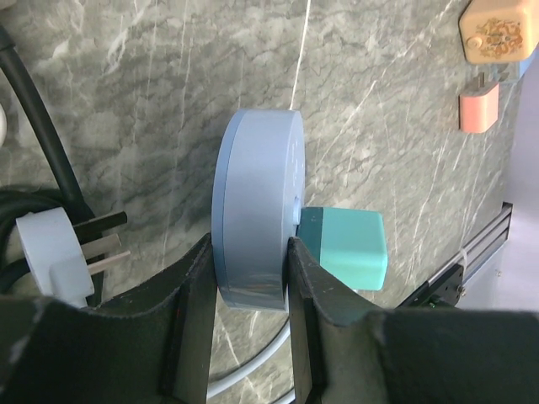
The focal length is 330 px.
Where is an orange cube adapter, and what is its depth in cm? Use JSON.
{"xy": [480, 97], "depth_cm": 34.0}
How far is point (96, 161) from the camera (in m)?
0.156
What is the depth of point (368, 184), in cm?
29.5
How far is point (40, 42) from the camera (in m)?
0.133
